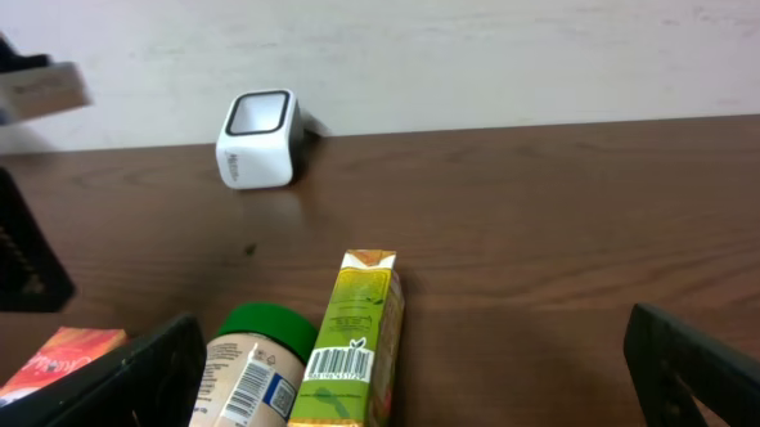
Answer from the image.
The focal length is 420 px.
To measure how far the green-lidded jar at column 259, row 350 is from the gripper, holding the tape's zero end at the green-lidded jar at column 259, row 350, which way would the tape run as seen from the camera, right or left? right
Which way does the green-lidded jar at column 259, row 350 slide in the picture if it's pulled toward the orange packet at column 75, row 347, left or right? left
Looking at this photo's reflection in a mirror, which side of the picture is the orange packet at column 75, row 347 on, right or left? right
